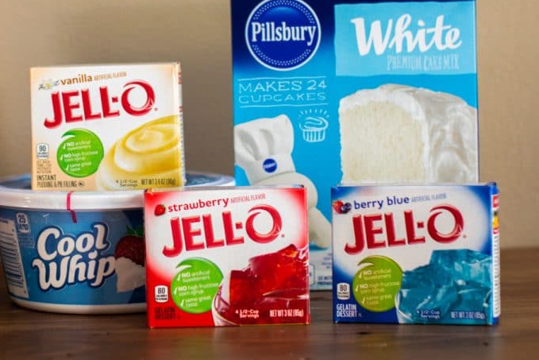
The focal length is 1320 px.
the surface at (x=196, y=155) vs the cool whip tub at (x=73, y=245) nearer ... the cool whip tub at (x=73, y=245)
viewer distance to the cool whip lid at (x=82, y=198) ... 0.703 metres
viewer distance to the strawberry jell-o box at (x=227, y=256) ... 0.684 metres
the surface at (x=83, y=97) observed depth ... 0.719 metres
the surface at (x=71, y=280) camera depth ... 0.715 metres
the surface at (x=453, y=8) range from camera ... 0.728 metres
